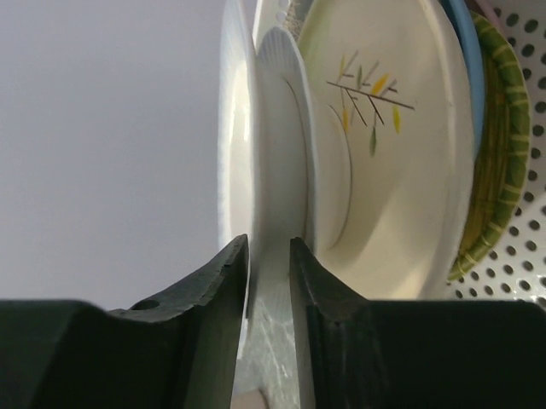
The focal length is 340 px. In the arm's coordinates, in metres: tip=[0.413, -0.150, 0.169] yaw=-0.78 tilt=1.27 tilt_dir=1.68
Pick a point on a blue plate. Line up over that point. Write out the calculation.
Blue plate: pixel (463, 30)
Where the gripper would land: (366, 230)
Error right in the image ≈ 0.021 m
Error up in the image ≈ 0.090 m
Image right, in the arm's axes = (cos(yaw), sin(yaw)) = (cos(-0.78), sin(-0.78)) = (0.711, -0.703)
Image up, in the arm's axes = (-sin(yaw), cos(yaw)) = (0.703, 0.711)
Move = error right × image right + error up × image up = 0.021 × (0.711, -0.703) + 0.090 × (0.703, 0.711) = (0.078, 0.049) m
New position = tip + move = (0.413, -0.150) + (0.078, 0.049) = (0.491, -0.101) m
Length of the move = √(0.078² + 0.049²) = 0.092 m
Already lined up (within 0.02 m)? 0.092 ≥ 0.02, so no
